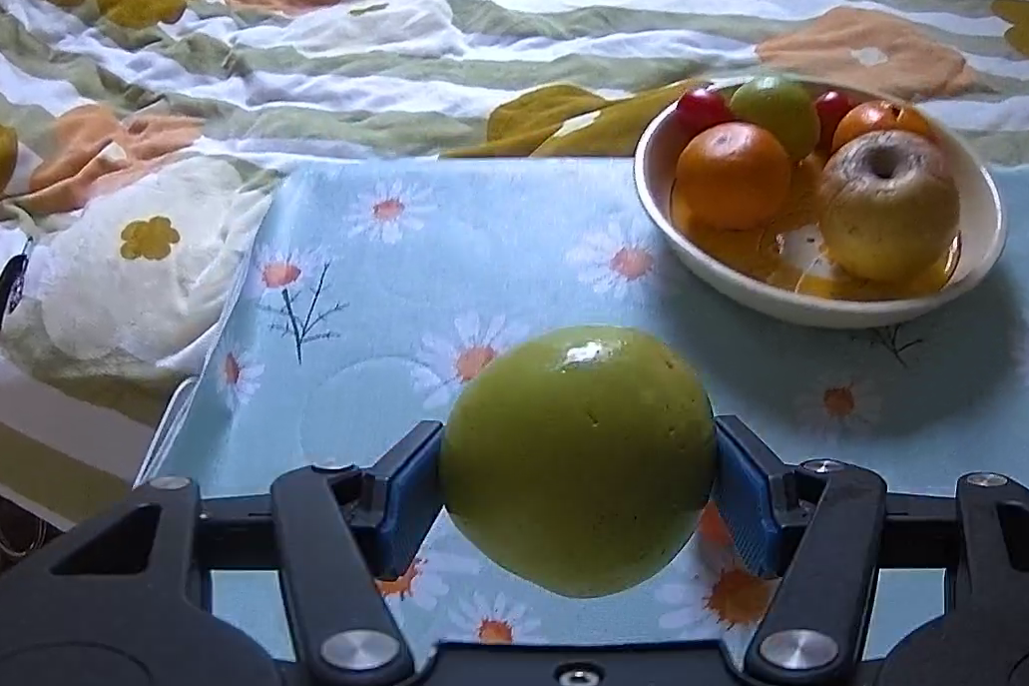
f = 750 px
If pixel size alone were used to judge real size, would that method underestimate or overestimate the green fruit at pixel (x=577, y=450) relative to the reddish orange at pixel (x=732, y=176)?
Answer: Overestimate
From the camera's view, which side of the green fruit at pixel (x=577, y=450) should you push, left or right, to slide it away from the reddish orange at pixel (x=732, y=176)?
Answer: Right
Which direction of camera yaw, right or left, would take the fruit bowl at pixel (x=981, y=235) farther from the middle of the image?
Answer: Left
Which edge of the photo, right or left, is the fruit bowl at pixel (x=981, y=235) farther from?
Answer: Left
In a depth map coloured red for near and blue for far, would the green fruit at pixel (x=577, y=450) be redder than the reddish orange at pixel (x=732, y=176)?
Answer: Yes
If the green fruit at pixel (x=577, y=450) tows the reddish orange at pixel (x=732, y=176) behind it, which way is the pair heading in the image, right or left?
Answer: Left
